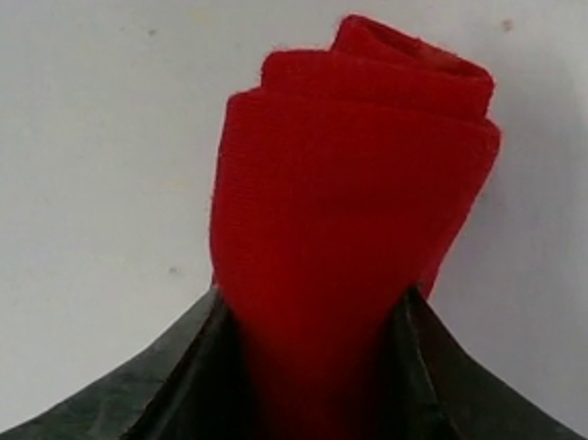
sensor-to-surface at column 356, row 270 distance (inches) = 4.7
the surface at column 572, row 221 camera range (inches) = 7.3
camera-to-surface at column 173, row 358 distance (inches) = 4.0
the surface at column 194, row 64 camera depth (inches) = 7.5
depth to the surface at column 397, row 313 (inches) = 4.7
